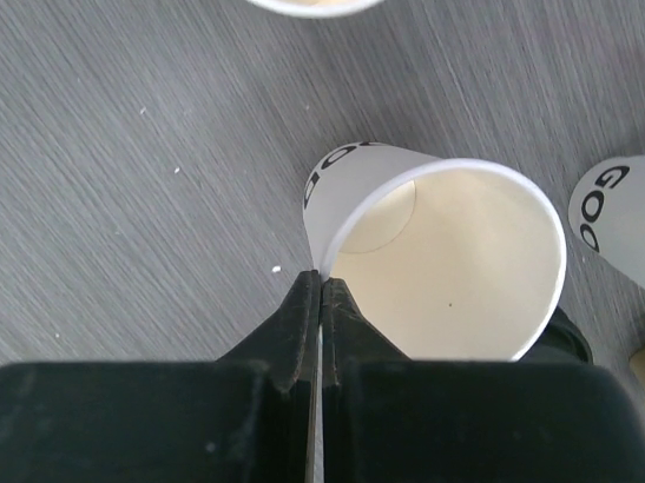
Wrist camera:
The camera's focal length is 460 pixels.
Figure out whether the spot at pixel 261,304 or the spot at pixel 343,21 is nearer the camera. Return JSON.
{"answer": "spot at pixel 343,21"}
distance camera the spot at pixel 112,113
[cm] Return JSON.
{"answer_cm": 23.7}
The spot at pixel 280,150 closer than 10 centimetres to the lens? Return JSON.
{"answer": false}
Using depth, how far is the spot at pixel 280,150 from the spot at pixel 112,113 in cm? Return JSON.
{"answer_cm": 8.8}
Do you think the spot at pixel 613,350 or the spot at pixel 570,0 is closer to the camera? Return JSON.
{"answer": "spot at pixel 570,0"}
